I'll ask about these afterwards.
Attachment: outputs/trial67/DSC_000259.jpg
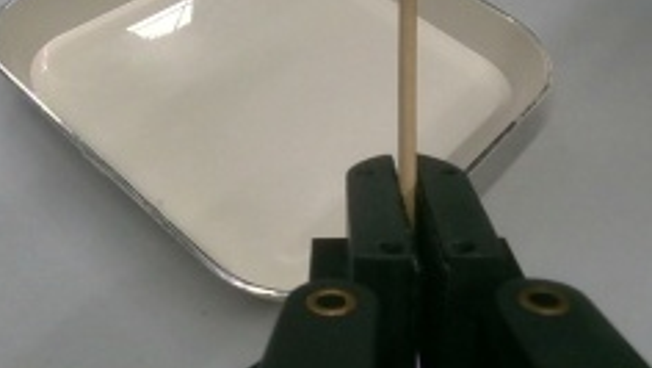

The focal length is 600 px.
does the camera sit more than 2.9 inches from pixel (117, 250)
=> yes
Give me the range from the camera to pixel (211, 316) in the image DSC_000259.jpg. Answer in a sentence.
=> That's 6.3 inches.
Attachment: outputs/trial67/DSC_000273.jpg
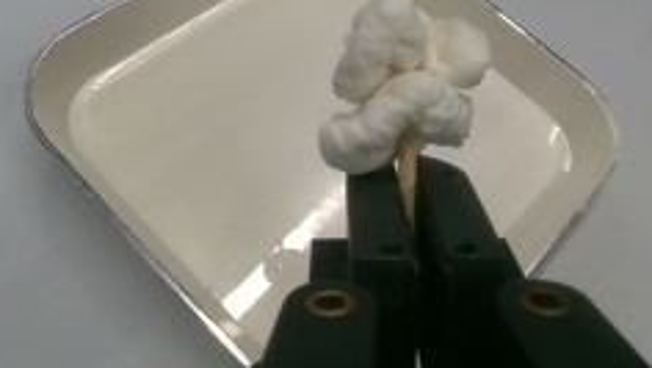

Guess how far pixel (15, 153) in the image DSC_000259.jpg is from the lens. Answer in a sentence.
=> It's 7.2 inches away.
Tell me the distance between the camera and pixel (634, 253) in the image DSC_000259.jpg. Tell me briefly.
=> Maybe 7.5 inches.
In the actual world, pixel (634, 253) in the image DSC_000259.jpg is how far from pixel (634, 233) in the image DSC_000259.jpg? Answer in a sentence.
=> It's about 0.3 inches.
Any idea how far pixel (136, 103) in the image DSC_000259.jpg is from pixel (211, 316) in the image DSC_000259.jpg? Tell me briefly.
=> 3.1 inches or so.
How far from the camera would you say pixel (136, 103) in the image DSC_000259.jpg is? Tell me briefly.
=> 7.8 inches, roughly.
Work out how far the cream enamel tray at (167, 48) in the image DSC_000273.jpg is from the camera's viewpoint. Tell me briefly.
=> Maybe 8.1 inches.
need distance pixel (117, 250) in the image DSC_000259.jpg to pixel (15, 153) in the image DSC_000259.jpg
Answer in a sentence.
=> I'd say 1.9 inches.
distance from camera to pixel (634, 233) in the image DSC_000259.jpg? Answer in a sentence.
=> The depth is 7.7 inches.
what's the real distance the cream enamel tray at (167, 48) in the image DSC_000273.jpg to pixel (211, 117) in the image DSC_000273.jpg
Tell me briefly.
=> 1.2 inches or so.
